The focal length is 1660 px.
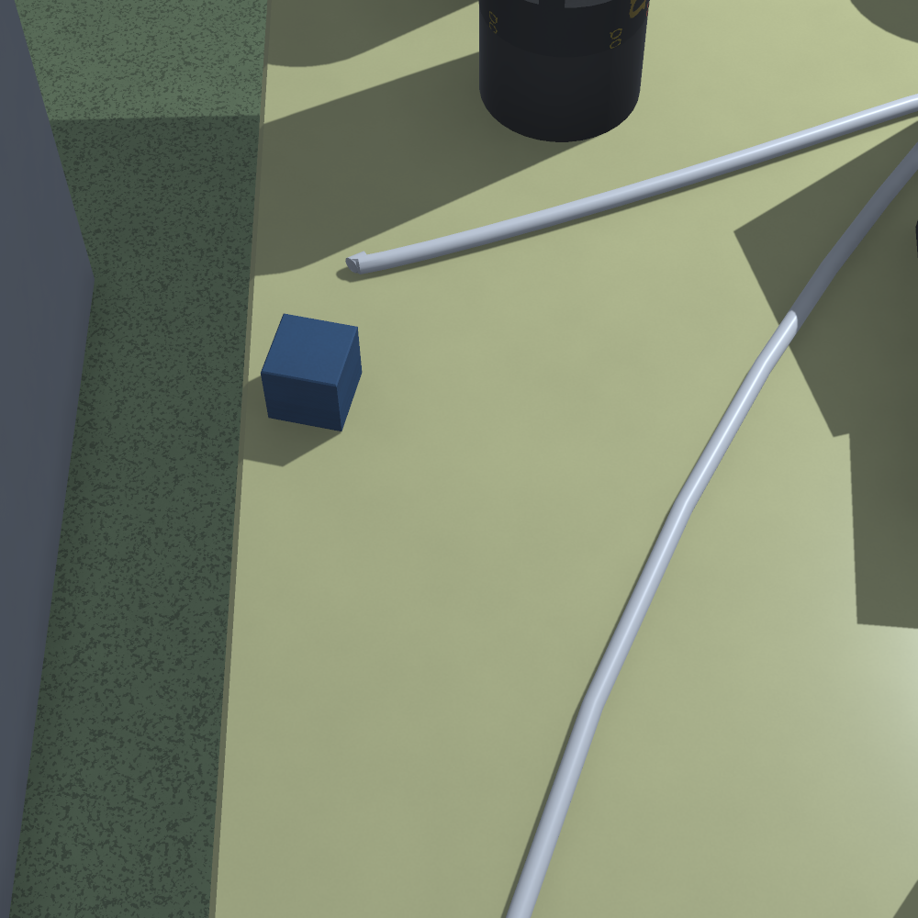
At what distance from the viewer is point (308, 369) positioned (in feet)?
1.685

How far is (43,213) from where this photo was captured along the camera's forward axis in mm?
1365

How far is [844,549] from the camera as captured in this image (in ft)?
1.650

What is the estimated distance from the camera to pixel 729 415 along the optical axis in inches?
20.65

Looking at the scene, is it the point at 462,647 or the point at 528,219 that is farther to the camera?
the point at 528,219

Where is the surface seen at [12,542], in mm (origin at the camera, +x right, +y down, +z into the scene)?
(-333, 63, 1242)

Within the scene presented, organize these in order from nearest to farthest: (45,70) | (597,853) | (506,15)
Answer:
(597,853) → (506,15) → (45,70)

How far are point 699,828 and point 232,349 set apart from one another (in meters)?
1.106

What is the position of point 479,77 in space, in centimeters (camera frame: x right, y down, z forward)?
(0.8, -14.1, 61.3)

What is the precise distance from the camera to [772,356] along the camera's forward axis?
538 millimetres

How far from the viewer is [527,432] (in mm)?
529

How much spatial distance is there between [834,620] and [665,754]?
0.223ft

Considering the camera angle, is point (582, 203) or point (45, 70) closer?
point (582, 203)

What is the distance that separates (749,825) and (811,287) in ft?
0.625

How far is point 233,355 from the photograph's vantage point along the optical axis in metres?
1.502

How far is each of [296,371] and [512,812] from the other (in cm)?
15.1

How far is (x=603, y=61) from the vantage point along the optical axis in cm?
57.6

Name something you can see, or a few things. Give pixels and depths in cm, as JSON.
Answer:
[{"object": "cube", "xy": [311, 372], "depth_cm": 51.3}]
